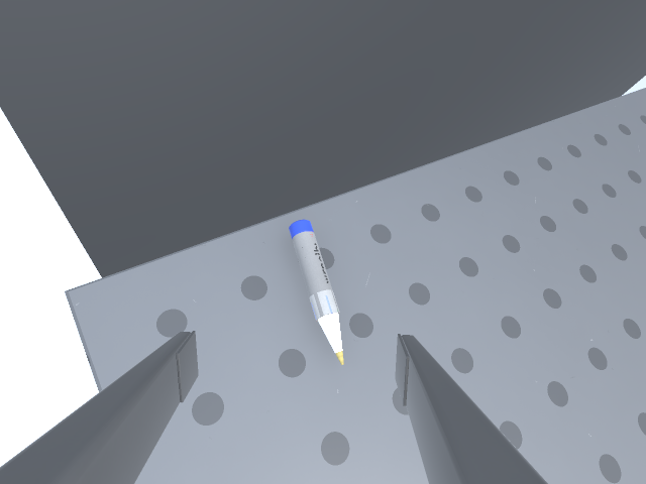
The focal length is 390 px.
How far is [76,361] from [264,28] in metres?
0.767

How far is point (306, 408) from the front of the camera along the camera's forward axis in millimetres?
221

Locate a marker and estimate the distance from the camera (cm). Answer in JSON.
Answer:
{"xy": [317, 283], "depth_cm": 24.2}

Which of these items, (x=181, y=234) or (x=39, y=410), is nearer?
(x=181, y=234)

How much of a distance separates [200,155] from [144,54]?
16.8 cm

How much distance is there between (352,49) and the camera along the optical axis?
48.3 cm

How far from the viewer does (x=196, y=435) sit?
0.202m

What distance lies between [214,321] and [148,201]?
0.368 meters

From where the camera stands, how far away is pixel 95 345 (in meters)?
0.208

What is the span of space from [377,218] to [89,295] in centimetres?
19.4

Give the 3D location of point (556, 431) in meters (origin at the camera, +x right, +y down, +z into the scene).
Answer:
(0.153, 0.124, 0.256)

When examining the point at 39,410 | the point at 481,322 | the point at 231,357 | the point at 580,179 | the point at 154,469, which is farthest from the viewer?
the point at 39,410

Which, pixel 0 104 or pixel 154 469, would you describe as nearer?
pixel 154 469

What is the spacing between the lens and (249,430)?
209mm

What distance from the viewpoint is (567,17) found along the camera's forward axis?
2.266ft

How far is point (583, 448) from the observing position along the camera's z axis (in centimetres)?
25.5

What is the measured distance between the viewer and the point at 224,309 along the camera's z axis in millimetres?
235

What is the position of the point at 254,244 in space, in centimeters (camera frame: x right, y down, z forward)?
(-4.5, 0.2, 26.0)
